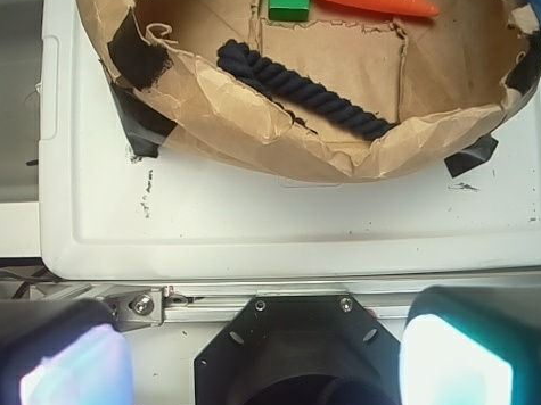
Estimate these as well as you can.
[request] What's the camera depth reading for the spot at (256, 306)?
a. 264 mm
b. 136 mm
[reply] a. 264 mm
[request] please estimate depth for the white lid @ (305, 220)
a. 103 mm
b. 275 mm
c. 63 mm
d. 168 mm
[reply] b. 275 mm
[request] what is distance of the spot at (190, 131) to the camera
a. 173 mm
b. 108 mm
c. 276 mm
[reply] a. 173 mm
[request] What's the z-distance of the spot at (482, 67) from the camera?
a. 131 mm
b. 508 mm
c. 258 mm
d. 67 mm
[reply] c. 258 mm
[request] What's the depth of the spot at (260, 39) in this frame?
a. 503 mm
b. 270 mm
[reply] b. 270 mm
[request] Quick check: how far is the white lid @ (305, 220) from the spot at (107, 36)?
a. 377 mm
b. 175 mm
[reply] b. 175 mm
